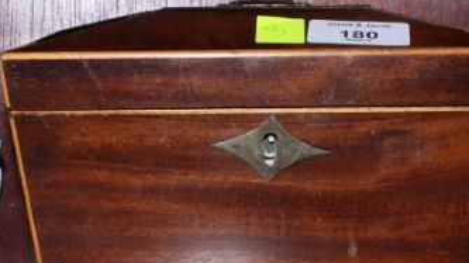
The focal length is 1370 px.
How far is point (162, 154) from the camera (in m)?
0.603
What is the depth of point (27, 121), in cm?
59.9
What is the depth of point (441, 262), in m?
0.625
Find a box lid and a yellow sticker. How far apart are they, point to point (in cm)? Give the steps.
Box lid: at (259, 69), depth ~ 59.6 cm
Yellow sticker: at (280, 30), depth ~ 62.2 cm
Gap in the image plane ~ 2.2 cm
Depth gap = 62.2 - 59.6 = 2.6 cm
Total distance = sqrt(gap in the image plane**2 + depth gap**2) = sqrt(2.2**2 + 2.6**2) = 3.4 cm
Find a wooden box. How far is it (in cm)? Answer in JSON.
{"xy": [280, 213], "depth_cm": 61.3}
